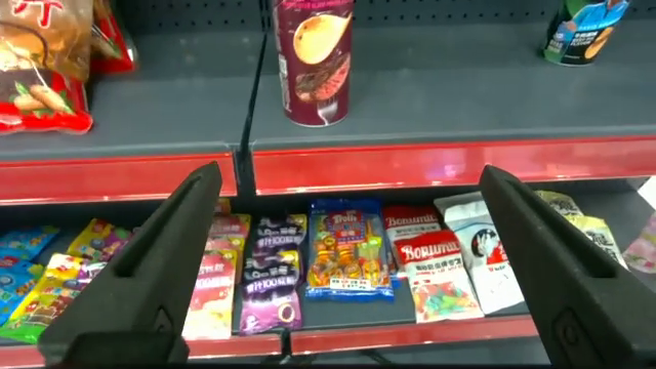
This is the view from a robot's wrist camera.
So which is further, the spot at pixel <431, 43> or the spot at pixel <365, 151>?

Looks like the spot at pixel <431, 43>.

dist the spot at pixel <38, 242> to the spot at pixel <431, 43>?

Estimated: 0.858 m.

Depth reading at the spot at pixel <229, 156>?

That's 0.296 m.

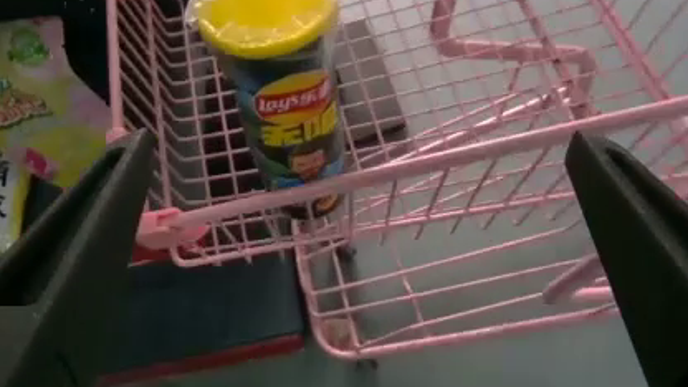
So which is further, the spot at pixel <62, 152> or the spot at pixel <377, 371>?

Looks like the spot at pixel <377, 371>.

dist the spot at pixel <195, 338> to the spot at pixel <424, 320>?

Estimated: 0.398 m.

Depth reading at the spot at pixel <195, 338>?

That's 0.920 m.

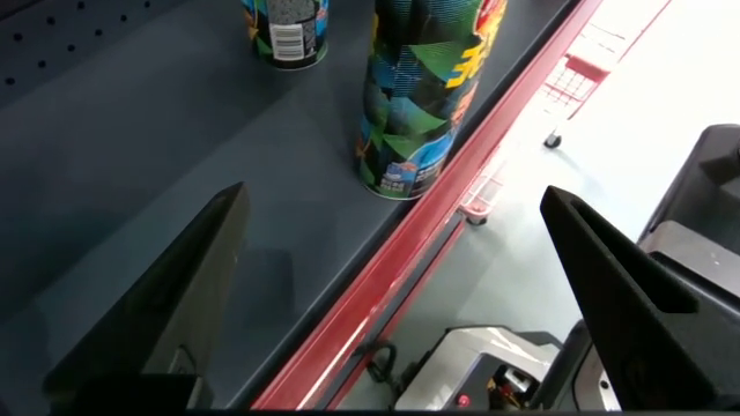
So which is further, the spot at pixel <123, 126> or the spot at pixel <713, 27>?

Looks like the spot at pixel <713, 27>.

dist the spot at pixel <278, 294> to the spot at pixel <505, 205>?

Estimated: 1.326 m.

Depth reading at the spot at pixel <278, 294>?

That's 0.243 m.

